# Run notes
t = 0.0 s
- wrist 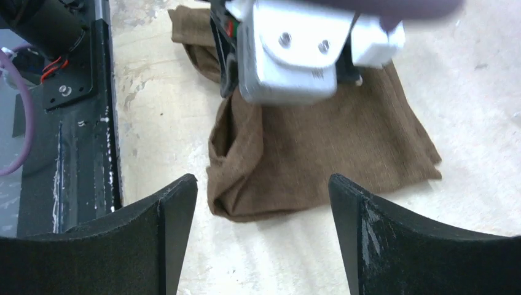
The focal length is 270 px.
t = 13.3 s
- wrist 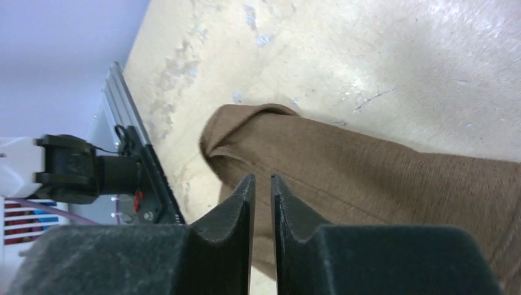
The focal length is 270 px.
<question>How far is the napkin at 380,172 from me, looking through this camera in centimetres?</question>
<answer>18.9 cm.</answer>
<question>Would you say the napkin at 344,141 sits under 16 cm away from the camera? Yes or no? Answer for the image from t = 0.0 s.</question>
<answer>No.</answer>
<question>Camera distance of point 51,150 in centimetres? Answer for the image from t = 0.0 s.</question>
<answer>30.5 cm.</answer>
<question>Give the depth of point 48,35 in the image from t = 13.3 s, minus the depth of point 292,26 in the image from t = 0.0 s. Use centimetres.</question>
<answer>37.7 cm.</answer>
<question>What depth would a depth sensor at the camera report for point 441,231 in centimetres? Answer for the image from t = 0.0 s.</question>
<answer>7.0 cm.</answer>
